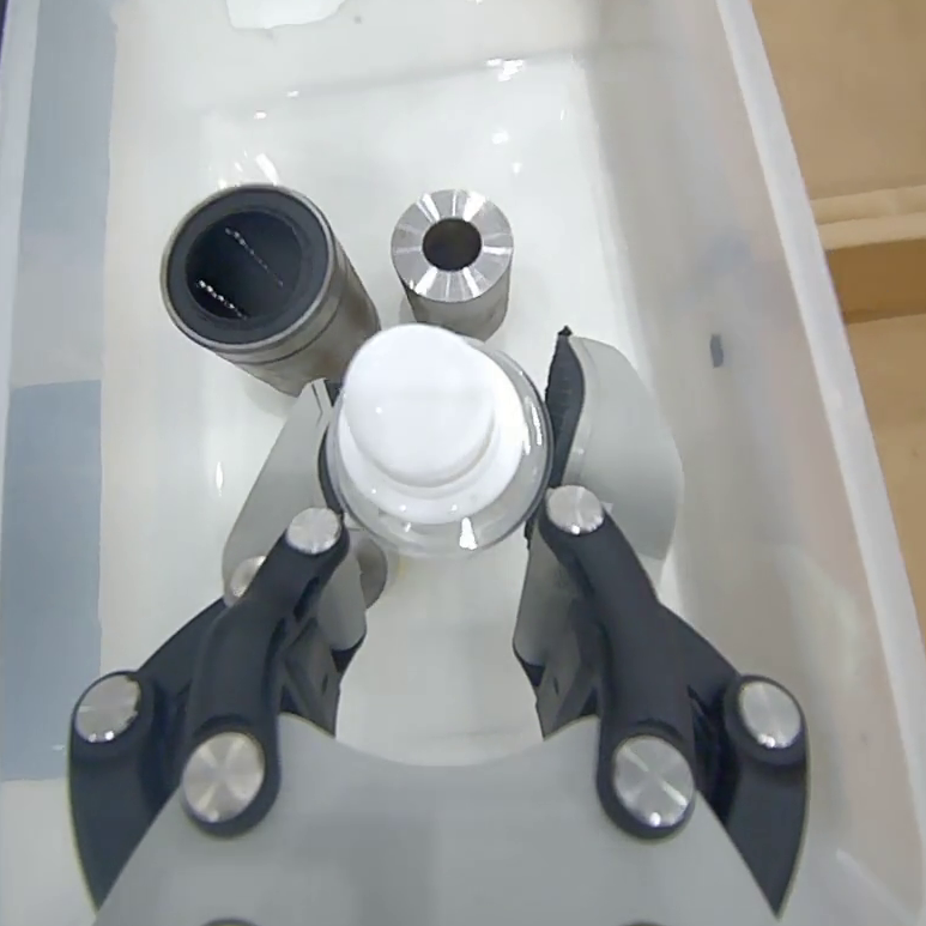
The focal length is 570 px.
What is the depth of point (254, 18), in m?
0.212
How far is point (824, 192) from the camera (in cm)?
22.2
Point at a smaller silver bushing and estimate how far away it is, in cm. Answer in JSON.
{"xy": [452, 256], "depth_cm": 18.7}
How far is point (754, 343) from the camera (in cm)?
14.1
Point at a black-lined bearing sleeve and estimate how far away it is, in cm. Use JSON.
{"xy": [262, 289], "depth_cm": 20.2}
